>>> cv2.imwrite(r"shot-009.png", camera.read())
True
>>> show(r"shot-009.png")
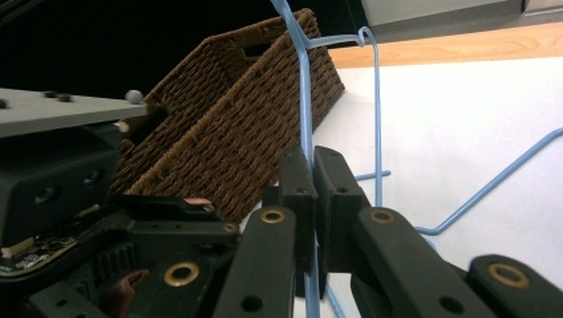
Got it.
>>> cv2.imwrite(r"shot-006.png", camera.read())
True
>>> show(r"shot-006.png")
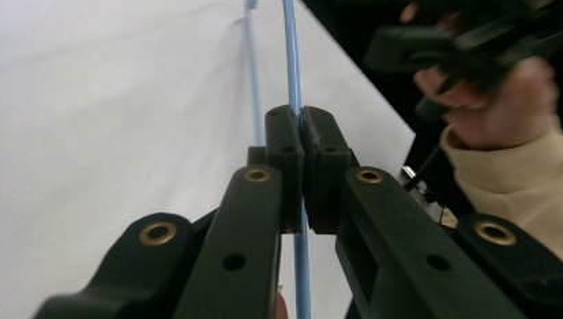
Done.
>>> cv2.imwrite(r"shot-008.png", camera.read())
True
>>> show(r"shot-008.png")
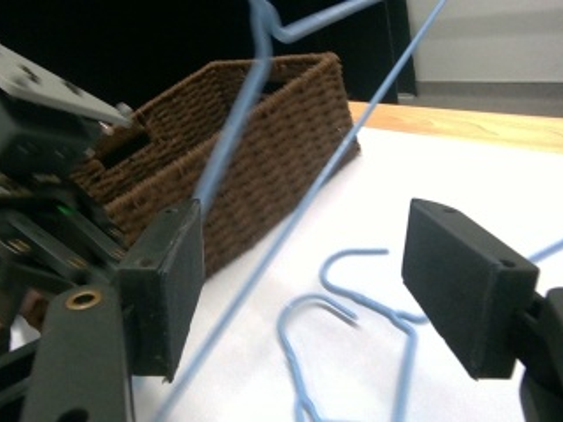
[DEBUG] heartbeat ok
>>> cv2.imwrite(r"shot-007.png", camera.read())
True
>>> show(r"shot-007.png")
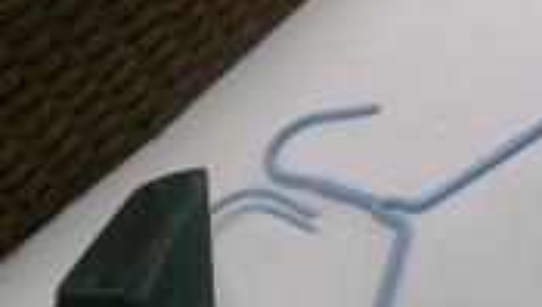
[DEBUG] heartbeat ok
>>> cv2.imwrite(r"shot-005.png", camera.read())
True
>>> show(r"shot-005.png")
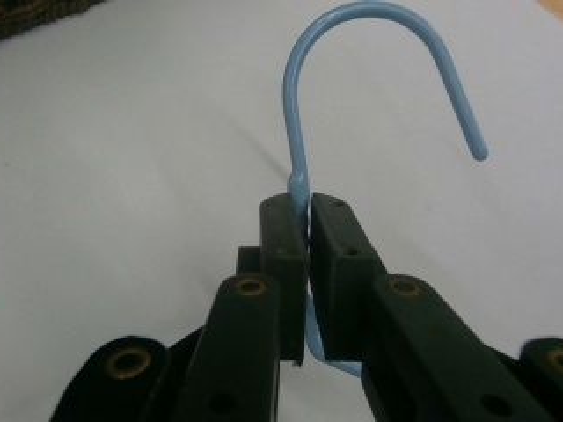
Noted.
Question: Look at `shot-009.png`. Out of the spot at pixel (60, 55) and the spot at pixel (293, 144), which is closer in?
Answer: The spot at pixel (293, 144).

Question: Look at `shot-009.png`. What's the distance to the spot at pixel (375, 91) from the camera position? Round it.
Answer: Around 0.37 m.

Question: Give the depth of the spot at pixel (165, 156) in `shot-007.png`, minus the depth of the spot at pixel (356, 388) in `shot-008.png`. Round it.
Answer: 0.13 m.

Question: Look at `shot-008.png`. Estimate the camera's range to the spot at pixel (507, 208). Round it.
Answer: Around 0.33 m.

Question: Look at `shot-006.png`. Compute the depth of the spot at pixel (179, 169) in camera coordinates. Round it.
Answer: Around 0.21 m.

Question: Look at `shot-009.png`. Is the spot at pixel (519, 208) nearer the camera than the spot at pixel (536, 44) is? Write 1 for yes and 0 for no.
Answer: 1

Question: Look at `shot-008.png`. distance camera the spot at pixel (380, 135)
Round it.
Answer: Around 0.48 m.

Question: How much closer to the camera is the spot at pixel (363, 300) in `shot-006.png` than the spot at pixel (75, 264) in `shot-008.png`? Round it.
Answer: 0.08 m.

